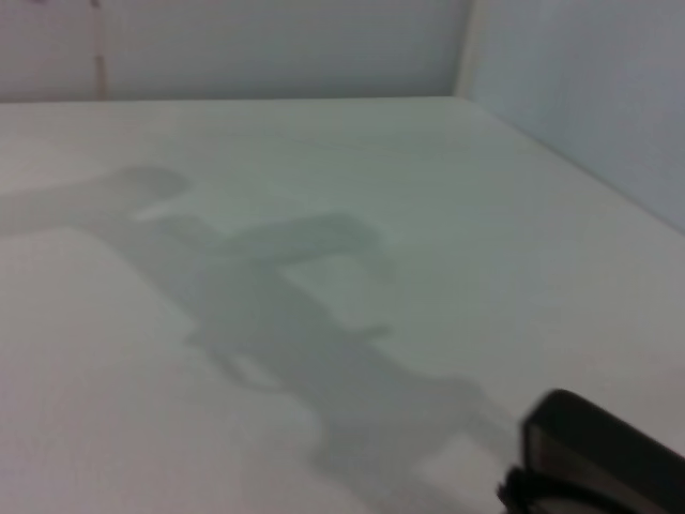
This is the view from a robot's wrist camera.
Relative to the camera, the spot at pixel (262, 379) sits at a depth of 27cm.
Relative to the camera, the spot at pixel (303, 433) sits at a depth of 25cm.
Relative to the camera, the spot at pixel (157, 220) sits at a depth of 37cm.
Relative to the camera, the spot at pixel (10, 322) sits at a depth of 28cm.
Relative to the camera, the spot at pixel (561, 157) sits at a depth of 53cm.
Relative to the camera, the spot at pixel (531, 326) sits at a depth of 33cm.
